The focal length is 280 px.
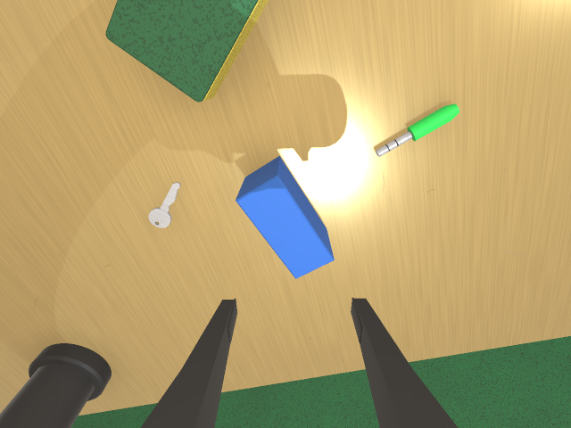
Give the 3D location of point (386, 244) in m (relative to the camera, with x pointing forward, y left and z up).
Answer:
(0.282, -0.101, -0.031)

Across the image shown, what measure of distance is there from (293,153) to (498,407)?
43.2 cm

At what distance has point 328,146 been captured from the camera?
0.24 meters

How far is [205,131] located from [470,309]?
336mm

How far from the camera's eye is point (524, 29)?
20.1 cm

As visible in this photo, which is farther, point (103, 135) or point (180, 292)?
point (180, 292)

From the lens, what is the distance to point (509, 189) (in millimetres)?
255

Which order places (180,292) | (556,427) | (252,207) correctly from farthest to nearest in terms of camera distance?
(556,427), (180,292), (252,207)

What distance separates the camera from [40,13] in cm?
20.0

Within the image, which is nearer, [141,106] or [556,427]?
[141,106]

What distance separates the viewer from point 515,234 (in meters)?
0.28

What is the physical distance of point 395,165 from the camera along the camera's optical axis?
246 mm

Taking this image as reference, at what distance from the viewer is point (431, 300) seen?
313mm

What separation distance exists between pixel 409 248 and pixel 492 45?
177mm

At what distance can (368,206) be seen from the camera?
0.26 m

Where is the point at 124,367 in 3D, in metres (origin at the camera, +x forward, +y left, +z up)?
(0.368, 0.209, -0.200)

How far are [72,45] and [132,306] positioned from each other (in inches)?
10.05
